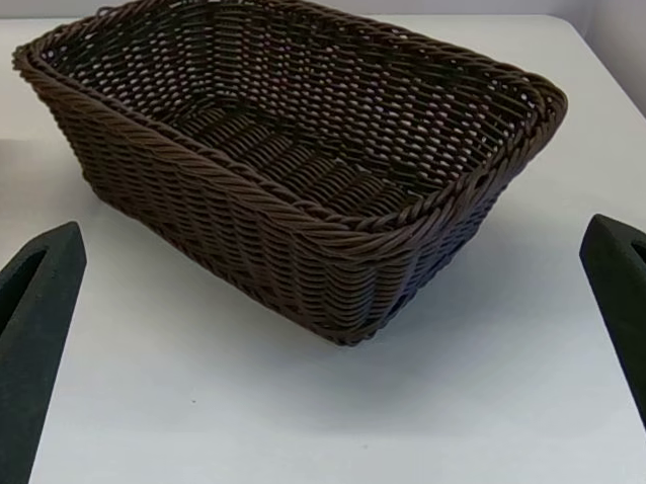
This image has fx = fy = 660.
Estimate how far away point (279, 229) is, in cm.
33.4
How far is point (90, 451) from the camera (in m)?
0.35
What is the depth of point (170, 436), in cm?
35.2
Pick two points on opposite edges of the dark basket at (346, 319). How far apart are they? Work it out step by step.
Physical size ≈ 21.3 cm
Edge pixels: (183, 253), (336, 10)
Size in the image = √((336 − 183)² + (253 − 10)²) = 287 px
